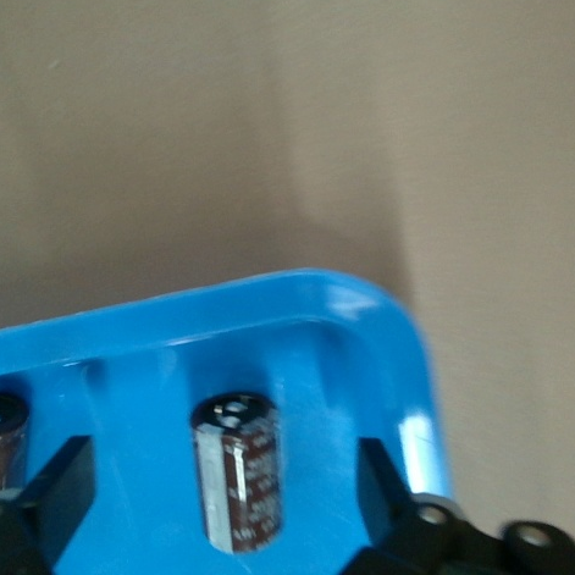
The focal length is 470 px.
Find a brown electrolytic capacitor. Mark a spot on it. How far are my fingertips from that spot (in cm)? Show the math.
Where the fingertips would meet: at (225, 466), depth ≈ 16.4 cm
Brown electrolytic capacitor: at (241, 471), depth ≈ 15.8 cm
Forward = object depth - fingertip depth = 15.8 - 16.4 = -0.6 cm
Right of the fingertips ≈ 0.6 cm
Down from the fingertips ≈ 0.0 cm
Total distance = √(forward² + right² + down²) = √((-0.6)² + 0.6² + 0.0²) = 0.8 cm
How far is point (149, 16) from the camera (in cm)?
14.6
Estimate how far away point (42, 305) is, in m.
0.174
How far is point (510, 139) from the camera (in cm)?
14.6
